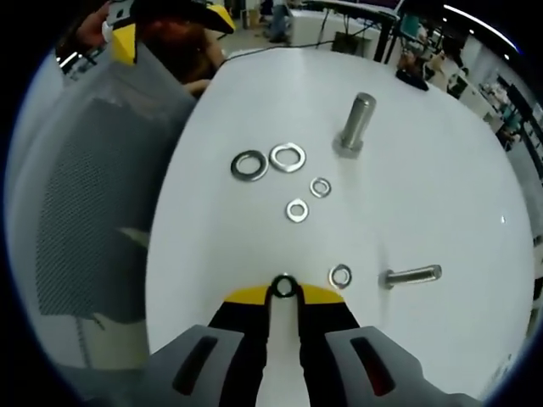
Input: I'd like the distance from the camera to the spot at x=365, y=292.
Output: approx. 11.9cm
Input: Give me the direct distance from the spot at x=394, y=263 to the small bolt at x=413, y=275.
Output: approx. 4.4cm
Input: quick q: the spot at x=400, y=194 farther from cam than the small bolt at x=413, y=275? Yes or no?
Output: yes
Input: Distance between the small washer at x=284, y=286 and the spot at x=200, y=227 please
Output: approx. 8.4cm
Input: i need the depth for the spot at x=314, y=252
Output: approx. 13.4cm
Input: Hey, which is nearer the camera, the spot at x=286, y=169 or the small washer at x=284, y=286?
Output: the small washer at x=284, y=286
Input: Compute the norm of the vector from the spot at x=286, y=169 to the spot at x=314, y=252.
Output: approx. 7.9cm
